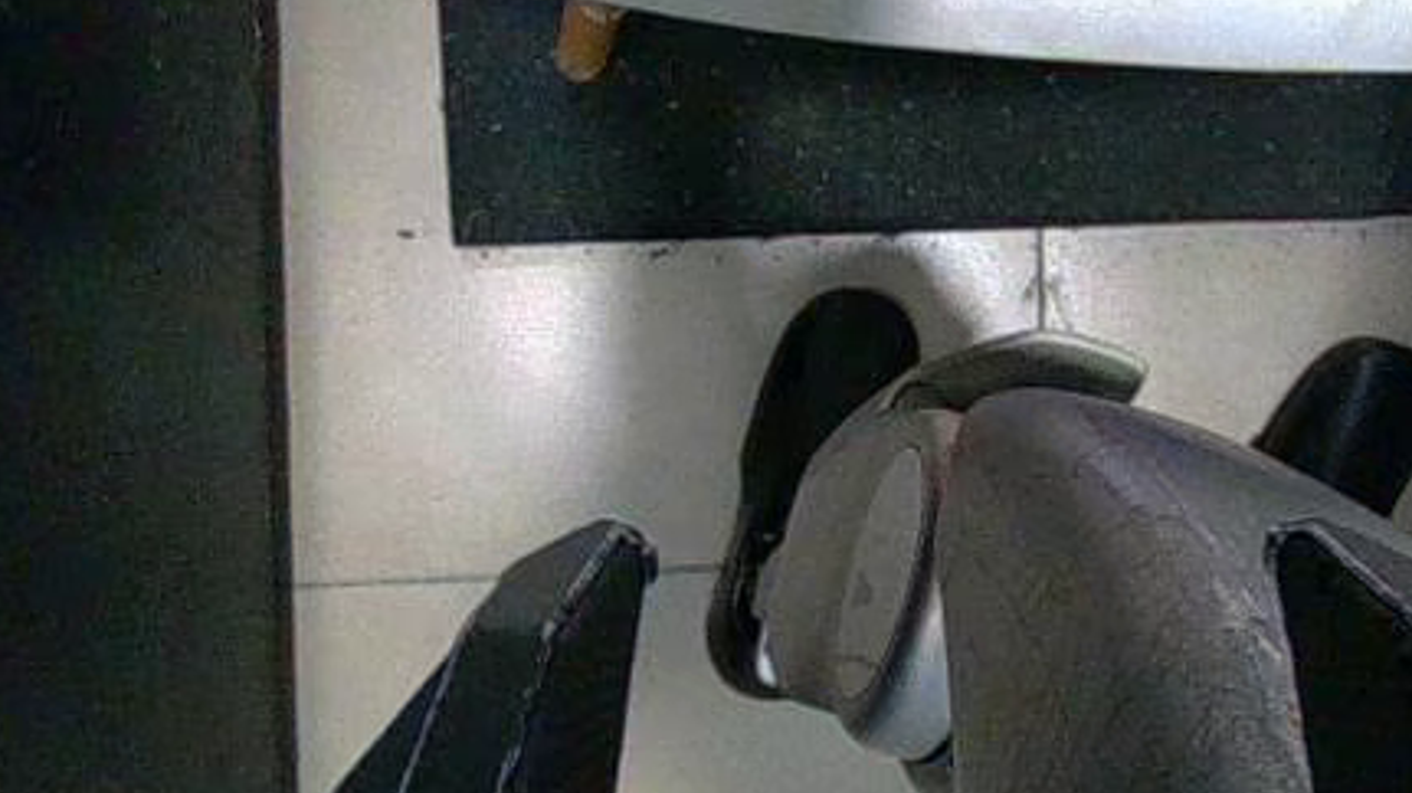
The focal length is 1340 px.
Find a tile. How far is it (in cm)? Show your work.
Position in the image: (509, 398)
Endpoints: (286, 268), (1032, 251)
Size in pixels = sqrt((1032 - 286)^2 + (268 - 251)^2) = 746 px
Actual size ≈ 34.2 cm
Distance = focal length * actual size / size in pixels = 1340 * 34.2 / 746 = 61.4 cm
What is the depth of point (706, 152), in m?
0.607
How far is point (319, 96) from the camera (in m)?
0.596
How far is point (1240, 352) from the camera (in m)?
0.638
